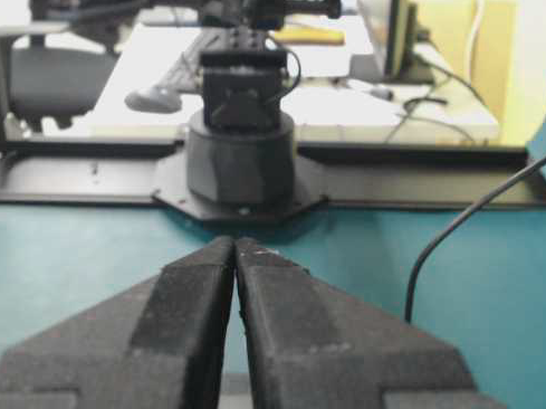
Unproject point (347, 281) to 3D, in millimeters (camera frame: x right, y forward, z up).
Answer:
(70, 676, -71)

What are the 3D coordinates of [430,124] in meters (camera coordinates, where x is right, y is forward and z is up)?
(0.236, 1.100, 0.119)

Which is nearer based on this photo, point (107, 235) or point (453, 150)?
point (107, 235)

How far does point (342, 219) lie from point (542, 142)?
26.8 centimetres

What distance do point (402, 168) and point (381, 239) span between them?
0.190 m

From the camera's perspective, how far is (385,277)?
68.5 centimetres

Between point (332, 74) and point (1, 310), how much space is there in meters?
0.813

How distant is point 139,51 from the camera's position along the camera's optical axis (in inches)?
52.97

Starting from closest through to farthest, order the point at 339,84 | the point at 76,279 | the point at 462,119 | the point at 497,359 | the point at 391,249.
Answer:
the point at 497,359 → the point at 76,279 → the point at 391,249 → the point at 462,119 → the point at 339,84

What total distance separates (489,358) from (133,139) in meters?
0.519

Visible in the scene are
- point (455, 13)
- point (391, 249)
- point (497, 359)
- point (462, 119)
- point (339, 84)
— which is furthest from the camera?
point (455, 13)

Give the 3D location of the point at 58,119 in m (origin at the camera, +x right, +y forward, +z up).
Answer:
(-0.526, 1.774, 0.210)

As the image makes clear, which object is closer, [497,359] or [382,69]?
[497,359]

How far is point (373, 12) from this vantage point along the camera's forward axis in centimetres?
135.3

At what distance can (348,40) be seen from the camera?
4.886 feet

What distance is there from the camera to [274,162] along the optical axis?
731 mm

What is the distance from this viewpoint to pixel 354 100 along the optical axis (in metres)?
1.175

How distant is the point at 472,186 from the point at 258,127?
0.996ft

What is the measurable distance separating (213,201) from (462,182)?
1.040 ft

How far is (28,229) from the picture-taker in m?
0.734

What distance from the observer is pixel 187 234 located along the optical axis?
29.35 inches

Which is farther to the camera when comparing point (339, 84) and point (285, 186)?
point (339, 84)

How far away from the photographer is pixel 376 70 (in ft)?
4.316
